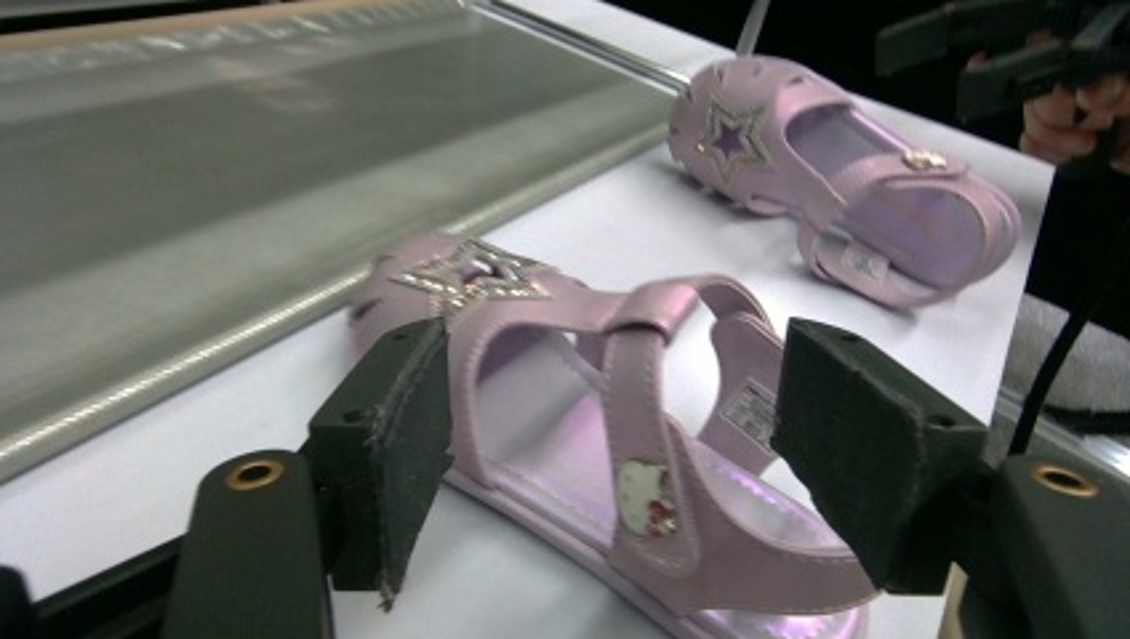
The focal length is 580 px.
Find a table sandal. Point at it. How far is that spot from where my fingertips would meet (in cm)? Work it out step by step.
Where the fingertips would meet: at (614, 358), depth ~ 11.4 cm
Table sandal: at (640, 496), depth ~ 12.1 cm
Forward = object depth - fingertip depth = 12.1 - 11.4 = 0.7 cm
Right of the fingertips ~ 0.6 cm
Down from the fingertips ~ 3.0 cm
Total distance = sqrt(forward**2 + right**2 + down**2) = sqrt(0.7**2 + 0.6**2 + 3.0**2) = 3.1 cm
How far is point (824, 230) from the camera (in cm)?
25.9
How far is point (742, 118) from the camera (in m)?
0.279
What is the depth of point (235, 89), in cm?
32.3
